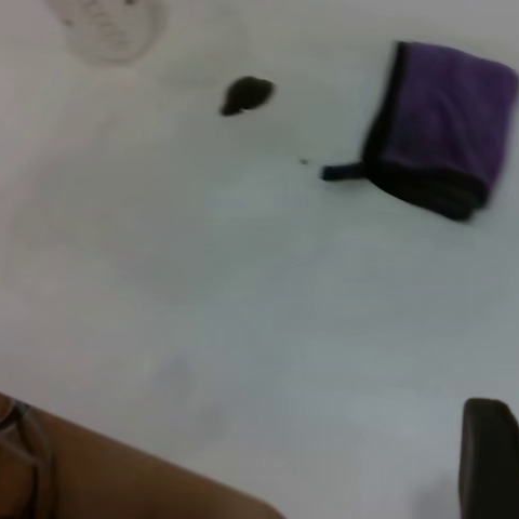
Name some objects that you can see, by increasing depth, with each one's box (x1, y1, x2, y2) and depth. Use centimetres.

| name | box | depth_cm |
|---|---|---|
| white cup | [46, 0, 160, 64] | 52.4 |
| small black object | [221, 77, 275, 117] | 54.2 |

